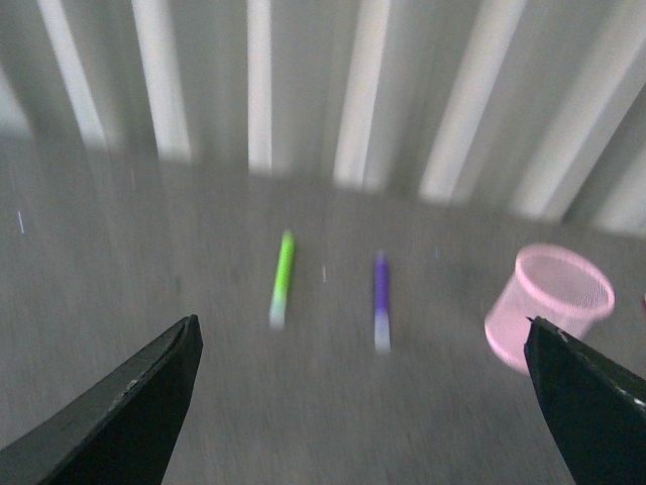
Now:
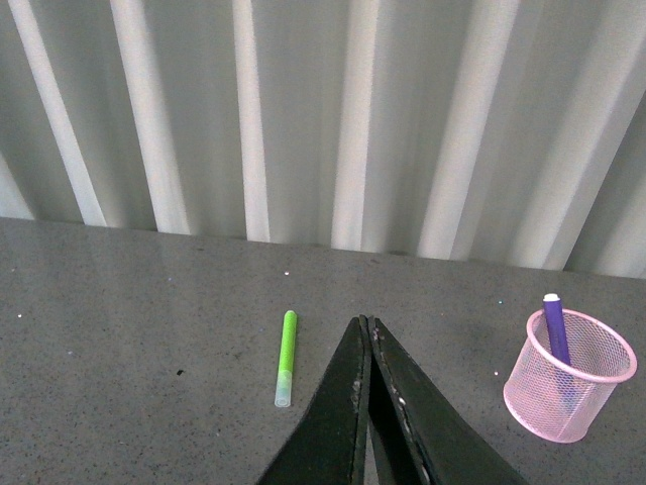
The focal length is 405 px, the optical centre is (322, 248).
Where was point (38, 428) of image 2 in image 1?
[43, 326]
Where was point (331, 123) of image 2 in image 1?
[343, 46]
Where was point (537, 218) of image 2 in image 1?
[542, 165]
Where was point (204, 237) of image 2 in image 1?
[205, 159]
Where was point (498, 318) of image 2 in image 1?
[490, 260]
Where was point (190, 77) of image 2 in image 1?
out of view
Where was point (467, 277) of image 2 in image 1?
[465, 218]
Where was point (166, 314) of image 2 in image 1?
[165, 231]
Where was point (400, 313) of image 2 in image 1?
[395, 247]
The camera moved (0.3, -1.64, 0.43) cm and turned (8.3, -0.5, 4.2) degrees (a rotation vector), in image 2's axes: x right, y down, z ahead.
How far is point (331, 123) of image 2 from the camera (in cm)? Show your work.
Same point in image 1: (343, 46)
Lens distortion: small
Without the rotation = (343, 46) rotated by (-8.3, 0.5, -4.2) degrees = (333, 114)
Parallax in y = 114 - 123 = -9 px, too small to triangulate
Depth by eye ≈ 58.6 cm
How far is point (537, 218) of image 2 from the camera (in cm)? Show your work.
Same point in image 1: (542, 165)
Lens distortion: small
Without the rotation = (542, 165) rotated by (-8.3, 0.5, -4.2) degrees = (537, 209)
Parallax in y = 209 - 218 = -9 px, too small to triangulate
Depth by eye ≈ 63.0 cm
